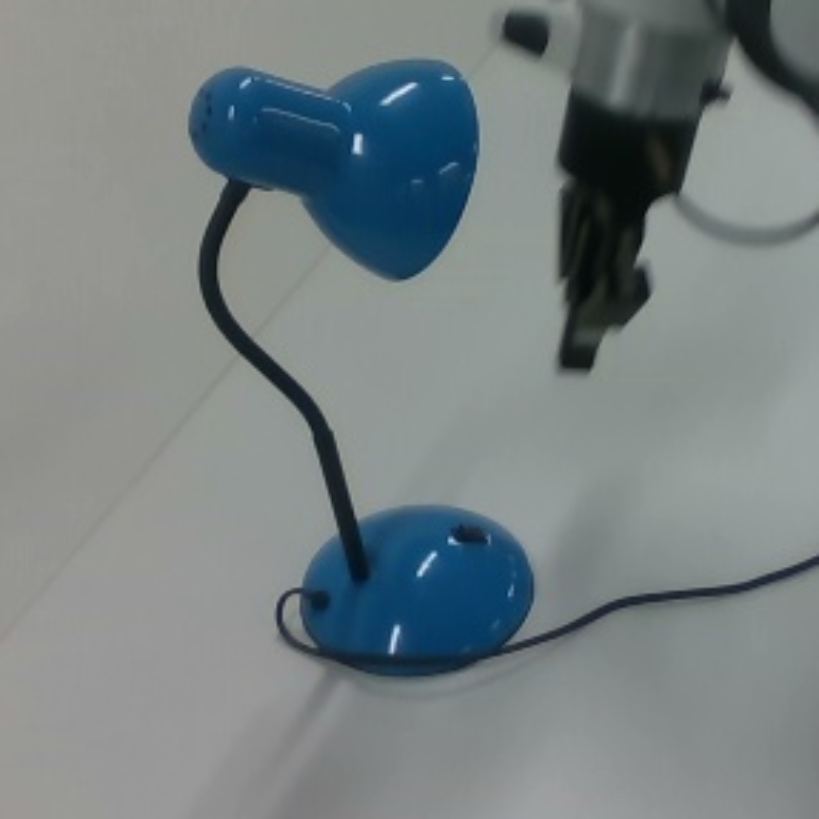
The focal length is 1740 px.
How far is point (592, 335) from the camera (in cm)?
102.2
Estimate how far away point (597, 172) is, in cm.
94.3
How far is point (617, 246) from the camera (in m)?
0.96
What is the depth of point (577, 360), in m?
1.03
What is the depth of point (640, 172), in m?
0.94
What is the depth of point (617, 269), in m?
0.96
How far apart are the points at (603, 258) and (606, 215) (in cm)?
2.5
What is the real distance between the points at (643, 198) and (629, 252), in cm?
3.1
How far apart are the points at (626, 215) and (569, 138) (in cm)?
5.2
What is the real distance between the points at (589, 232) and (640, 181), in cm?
5.0
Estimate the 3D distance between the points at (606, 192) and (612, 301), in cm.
6.0
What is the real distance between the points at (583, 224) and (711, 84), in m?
0.11
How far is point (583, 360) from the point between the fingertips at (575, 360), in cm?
1.7
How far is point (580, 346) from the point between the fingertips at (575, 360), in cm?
2.4
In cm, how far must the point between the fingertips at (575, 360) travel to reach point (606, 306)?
8.3
